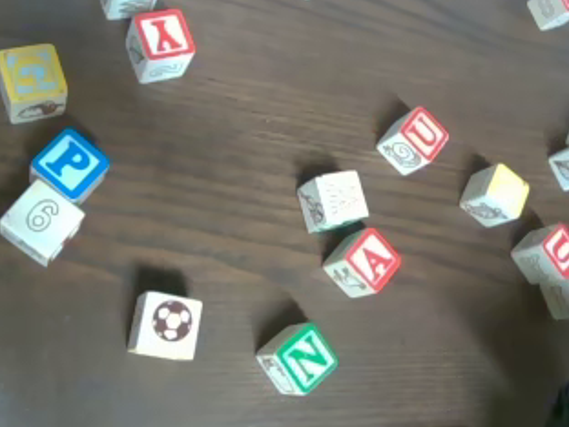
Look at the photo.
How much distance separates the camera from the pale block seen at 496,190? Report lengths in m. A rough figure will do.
0.41 metres.
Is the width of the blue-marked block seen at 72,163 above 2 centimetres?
Yes.
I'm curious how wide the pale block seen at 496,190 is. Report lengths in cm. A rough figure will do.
4 centimetres.
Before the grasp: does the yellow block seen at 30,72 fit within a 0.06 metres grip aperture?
Yes.
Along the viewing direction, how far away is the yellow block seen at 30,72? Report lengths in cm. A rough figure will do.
31 centimetres.
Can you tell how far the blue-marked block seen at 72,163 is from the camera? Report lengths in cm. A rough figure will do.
31 centimetres.
